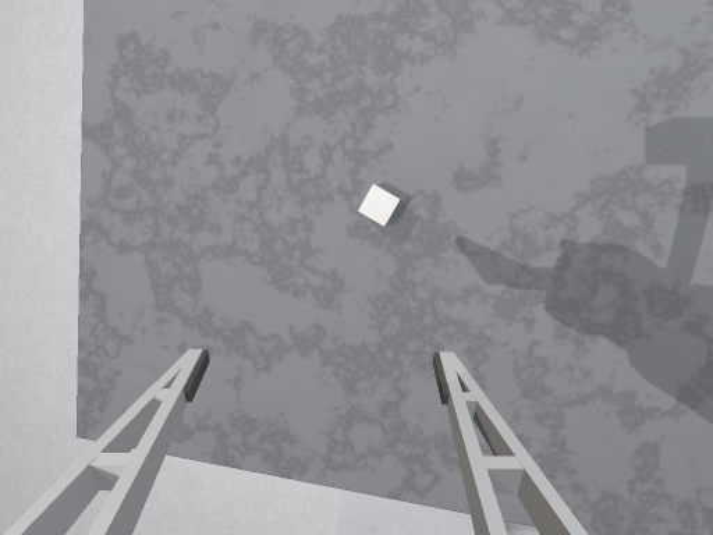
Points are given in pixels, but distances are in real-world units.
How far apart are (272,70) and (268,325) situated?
8.63 inches

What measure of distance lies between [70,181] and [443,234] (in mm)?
1351

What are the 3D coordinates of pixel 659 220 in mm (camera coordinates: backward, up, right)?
(-346, 36, 233)

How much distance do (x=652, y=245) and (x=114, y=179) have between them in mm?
459

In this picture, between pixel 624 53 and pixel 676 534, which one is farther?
pixel 676 534

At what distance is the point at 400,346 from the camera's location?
389mm

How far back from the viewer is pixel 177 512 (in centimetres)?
142.3

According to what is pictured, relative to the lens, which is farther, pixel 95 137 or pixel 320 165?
pixel 95 137

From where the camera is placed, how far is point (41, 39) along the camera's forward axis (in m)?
1.292

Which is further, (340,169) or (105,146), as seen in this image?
(105,146)

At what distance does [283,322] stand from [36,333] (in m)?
1.394

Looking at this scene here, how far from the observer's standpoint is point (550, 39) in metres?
0.342

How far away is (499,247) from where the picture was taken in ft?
1.202

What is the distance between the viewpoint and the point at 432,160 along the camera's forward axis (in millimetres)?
366

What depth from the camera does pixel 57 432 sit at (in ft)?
4.769

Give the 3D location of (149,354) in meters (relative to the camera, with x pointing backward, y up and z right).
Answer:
(-0.428, -0.083, -0.197)

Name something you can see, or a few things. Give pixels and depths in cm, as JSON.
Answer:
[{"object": "block", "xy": [379, 205], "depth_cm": 35.2}]

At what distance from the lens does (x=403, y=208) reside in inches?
14.74
